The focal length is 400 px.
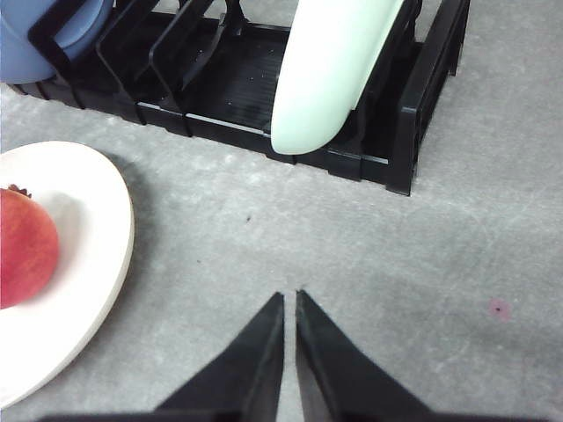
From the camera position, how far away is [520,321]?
0.205 meters

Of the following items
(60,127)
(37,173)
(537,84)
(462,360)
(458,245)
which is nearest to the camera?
(462,360)

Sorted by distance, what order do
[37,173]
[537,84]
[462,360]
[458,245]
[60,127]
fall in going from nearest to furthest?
[462,360] < [458,245] < [537,84] < [37,173] < [60,127]

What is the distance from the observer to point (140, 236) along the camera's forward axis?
0.282 m

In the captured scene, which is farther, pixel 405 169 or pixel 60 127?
pixel 60 127

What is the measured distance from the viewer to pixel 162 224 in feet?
0.928

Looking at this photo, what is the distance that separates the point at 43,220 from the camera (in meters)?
0.264

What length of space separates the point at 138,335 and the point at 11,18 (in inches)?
9.54

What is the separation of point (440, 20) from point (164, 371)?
249 millimetres

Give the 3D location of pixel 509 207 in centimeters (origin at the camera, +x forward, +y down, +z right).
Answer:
(23.4, -0.1, 12.9)

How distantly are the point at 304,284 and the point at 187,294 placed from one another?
0.248ft

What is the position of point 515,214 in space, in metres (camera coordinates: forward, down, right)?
(0.231, 0.003, 0.131)

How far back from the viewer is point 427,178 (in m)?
0.254

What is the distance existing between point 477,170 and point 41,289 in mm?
298

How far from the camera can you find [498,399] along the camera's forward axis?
191 mm

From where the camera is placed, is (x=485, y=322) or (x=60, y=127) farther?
(x=60, y=127)

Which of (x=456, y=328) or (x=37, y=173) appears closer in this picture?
(x=456, y=328)

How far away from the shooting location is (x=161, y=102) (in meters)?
0.306

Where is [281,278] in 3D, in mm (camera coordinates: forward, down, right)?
(244, 42, -5)

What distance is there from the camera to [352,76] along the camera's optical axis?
0.532ft

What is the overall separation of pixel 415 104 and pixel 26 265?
0.794 feet

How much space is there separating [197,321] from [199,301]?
12 millimetres

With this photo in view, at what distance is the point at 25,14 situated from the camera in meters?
0.292
